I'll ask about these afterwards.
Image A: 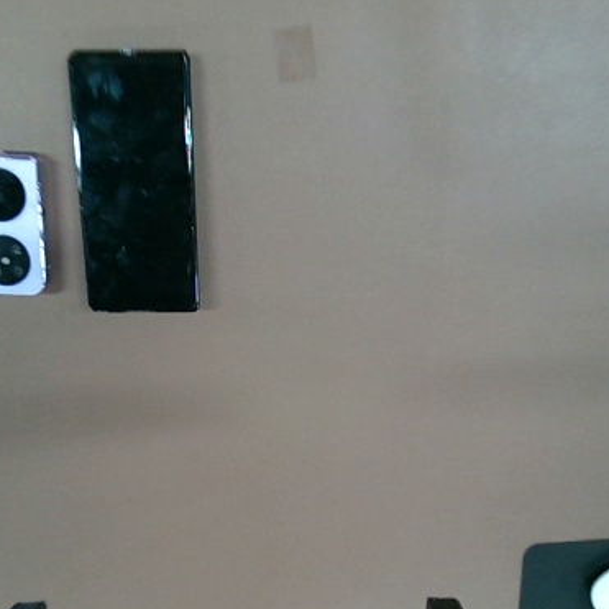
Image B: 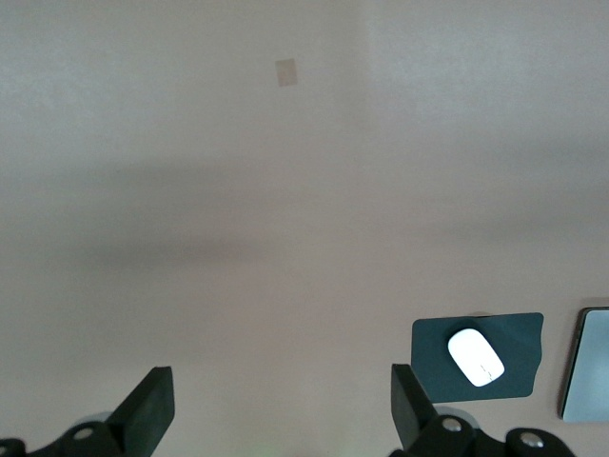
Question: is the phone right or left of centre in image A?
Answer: left

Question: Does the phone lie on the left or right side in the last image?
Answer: right

